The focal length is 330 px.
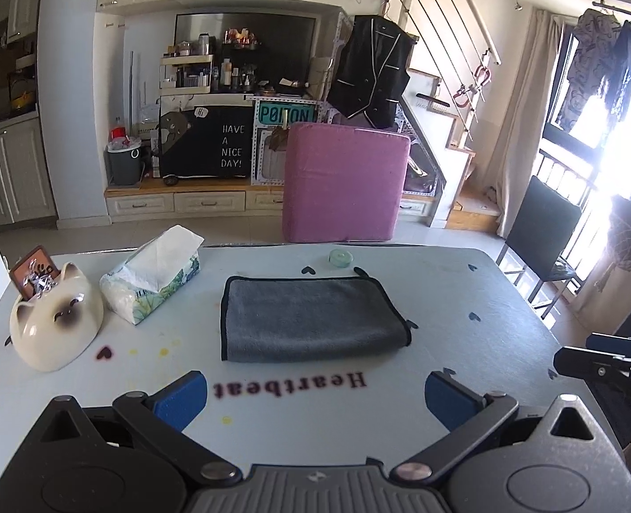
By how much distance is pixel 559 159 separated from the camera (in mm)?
2183

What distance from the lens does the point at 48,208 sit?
1824mm

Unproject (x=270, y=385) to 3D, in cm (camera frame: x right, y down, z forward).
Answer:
(-6.4, 17.9, 43.5)

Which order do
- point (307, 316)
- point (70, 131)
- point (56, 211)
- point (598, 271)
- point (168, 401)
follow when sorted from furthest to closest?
point (56, 211) > point (598, 271) > point (70, 131) > point (307, 316) > point (168, 401)

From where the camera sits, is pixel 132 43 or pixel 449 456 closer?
pixel 449 456

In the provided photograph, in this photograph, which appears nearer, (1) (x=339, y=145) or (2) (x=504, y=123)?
(1) (x=339, y=145)

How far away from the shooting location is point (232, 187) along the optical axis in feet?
6.92

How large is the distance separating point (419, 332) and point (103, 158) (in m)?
2.18

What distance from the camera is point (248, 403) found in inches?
16.02

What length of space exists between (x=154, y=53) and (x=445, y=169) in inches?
90.25

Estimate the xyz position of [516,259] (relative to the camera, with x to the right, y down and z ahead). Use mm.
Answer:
(1589, -17, 2279)

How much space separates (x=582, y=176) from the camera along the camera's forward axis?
78.22 inches

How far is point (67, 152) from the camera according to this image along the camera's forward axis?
5.395 feet

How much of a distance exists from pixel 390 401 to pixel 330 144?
64.44 inches

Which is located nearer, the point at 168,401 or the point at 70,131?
the point at 168,401

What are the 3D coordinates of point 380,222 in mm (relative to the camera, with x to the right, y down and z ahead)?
(431, -228, 2185)

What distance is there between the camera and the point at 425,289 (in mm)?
668

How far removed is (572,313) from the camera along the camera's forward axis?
1.97 meters

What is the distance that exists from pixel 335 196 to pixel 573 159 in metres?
2.07

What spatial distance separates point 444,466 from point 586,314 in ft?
8.93

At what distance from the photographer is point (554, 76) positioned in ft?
6.45

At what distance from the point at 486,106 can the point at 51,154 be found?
11.255ft

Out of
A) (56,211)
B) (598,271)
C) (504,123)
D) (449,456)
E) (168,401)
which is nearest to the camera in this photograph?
(449,456)
